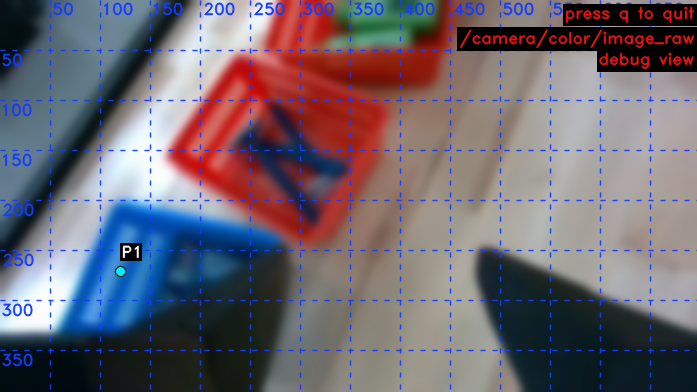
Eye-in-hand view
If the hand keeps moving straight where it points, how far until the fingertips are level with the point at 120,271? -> 14.8 cm in the pointing direction.
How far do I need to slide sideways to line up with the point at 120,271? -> Should be 19.8 cm to the left.
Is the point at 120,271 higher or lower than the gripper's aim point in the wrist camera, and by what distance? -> Around 9.6 cm down, I think.
